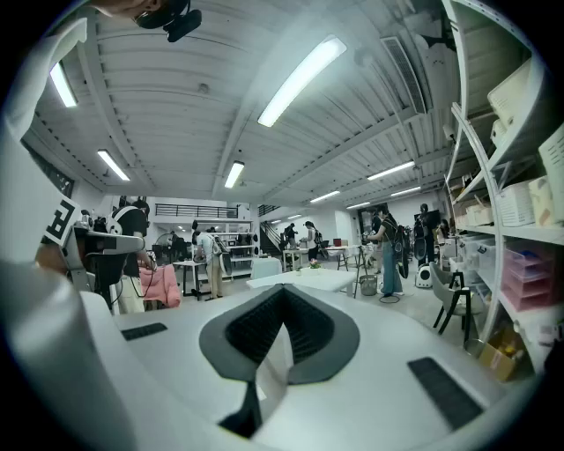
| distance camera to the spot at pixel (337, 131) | 2.03 m. |
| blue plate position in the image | Blue plate not found. |
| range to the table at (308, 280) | 1.02 m. |
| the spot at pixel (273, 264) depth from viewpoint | 3.20 m. |
